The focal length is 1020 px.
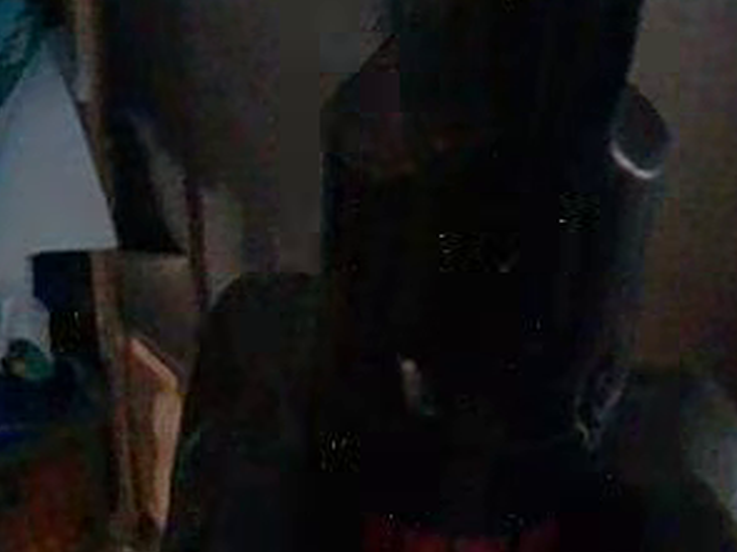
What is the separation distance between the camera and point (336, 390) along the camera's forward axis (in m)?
0.075

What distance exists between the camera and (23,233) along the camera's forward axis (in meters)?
0.594

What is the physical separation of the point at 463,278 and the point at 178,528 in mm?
28

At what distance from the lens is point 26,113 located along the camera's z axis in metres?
0.648

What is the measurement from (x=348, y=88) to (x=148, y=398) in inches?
30.36

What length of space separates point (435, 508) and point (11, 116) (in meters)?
0.622

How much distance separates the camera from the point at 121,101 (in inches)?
32.09

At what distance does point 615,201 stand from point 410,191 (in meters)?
0.013

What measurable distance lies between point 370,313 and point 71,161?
603mm

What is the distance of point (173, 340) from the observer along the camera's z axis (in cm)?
88.0

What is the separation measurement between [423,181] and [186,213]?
0.755 m

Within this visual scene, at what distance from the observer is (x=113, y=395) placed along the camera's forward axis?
31.67 inches

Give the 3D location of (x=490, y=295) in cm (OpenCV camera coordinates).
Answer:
(0.8, 0.1, 6.5)

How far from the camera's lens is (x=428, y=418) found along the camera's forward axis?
70 millimetres

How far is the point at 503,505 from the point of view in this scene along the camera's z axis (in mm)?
74

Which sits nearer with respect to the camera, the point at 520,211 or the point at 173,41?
the point at 520,211

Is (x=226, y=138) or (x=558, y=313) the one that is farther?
(x=226, y=138)

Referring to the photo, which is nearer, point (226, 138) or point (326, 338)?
point (326, 338)

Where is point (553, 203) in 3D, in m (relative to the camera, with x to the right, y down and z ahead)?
(0.011, -0.004, 0.063)

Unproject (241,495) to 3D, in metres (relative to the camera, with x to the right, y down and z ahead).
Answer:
(-0.009, 0.016, 0.072)

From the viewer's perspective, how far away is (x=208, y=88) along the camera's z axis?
695mm
